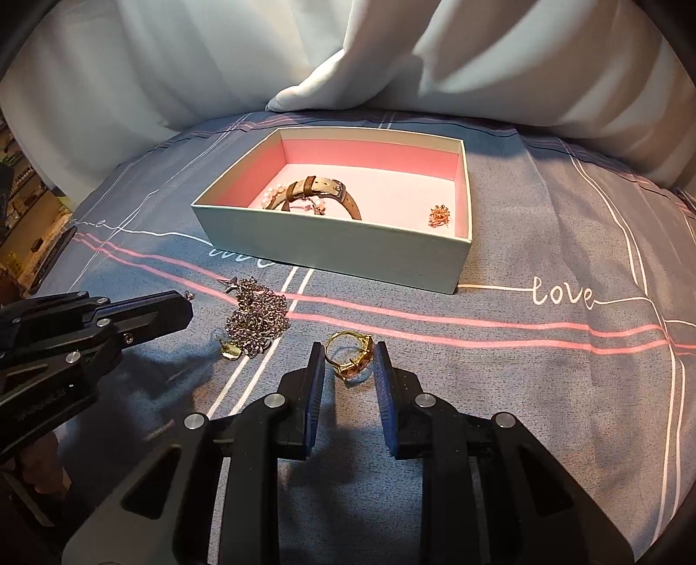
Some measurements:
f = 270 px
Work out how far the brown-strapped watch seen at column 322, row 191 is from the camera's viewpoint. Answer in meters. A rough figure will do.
approximately 0.16 meters

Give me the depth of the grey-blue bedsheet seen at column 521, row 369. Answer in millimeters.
approximately 121 millimeters

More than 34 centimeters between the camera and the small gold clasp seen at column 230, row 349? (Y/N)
N

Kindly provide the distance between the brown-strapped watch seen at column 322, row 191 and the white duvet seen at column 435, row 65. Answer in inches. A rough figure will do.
approximately 10 inches

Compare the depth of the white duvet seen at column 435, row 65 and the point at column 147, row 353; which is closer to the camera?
the point at column 147, row 353

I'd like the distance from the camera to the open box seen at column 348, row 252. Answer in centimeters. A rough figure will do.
approximately 17 centimeters

